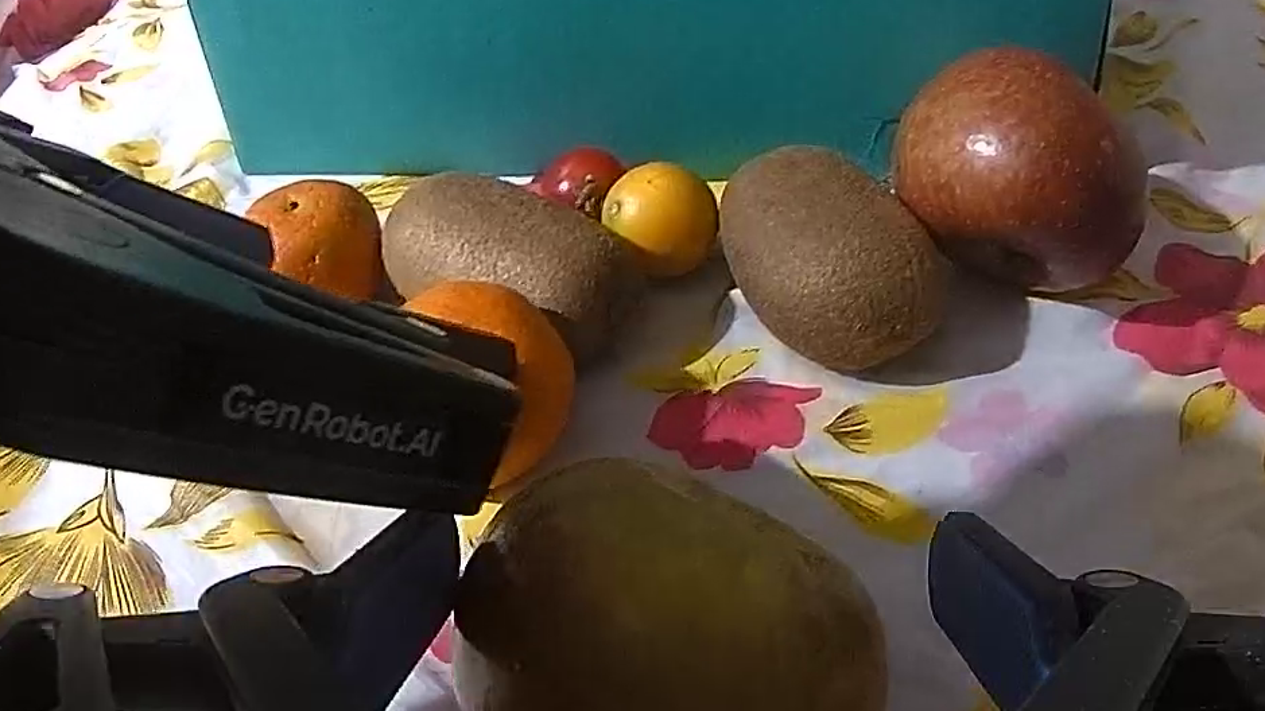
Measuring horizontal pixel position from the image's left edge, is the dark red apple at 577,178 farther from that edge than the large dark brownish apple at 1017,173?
no

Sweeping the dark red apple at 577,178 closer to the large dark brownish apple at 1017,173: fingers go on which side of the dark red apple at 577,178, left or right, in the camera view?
left

